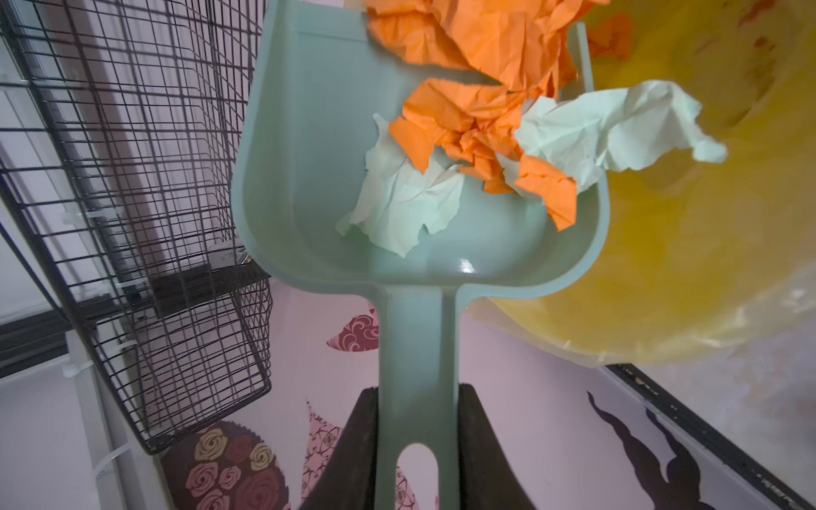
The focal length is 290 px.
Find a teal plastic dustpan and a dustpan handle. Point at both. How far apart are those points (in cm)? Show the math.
Teal plastic dustpan: pixel (327, 78), depth ≈ 14.4 cm
Dustpan handle: pixel (426, 397), depth ≈ 7.7 cm
Difference across the image ≈ 12.5 cm
Depth difference = 14.4 − 7.7 = 6.7 cm
Total distance = √(difference across the image² + depth difference²) = √(12.5² + 6.7²) = 14.2 cm
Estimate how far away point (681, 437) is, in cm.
37.8
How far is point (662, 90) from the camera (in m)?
0.10
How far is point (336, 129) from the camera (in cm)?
14.3
